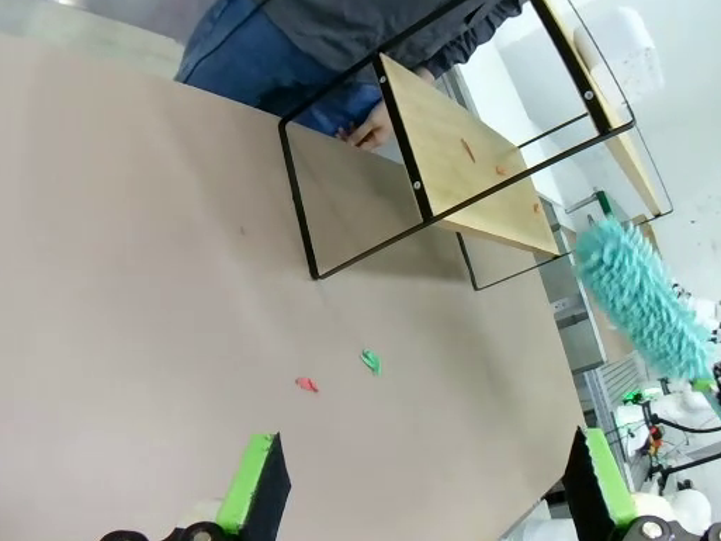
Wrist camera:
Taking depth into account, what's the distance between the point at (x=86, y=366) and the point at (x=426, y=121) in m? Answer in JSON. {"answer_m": 0.430}
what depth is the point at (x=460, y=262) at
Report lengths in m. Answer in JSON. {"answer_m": 0.937}
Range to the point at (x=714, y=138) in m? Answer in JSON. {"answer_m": 3.079}
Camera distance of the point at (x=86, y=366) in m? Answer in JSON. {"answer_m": 0.343}
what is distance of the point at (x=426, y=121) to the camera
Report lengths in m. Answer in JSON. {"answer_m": 0.562}
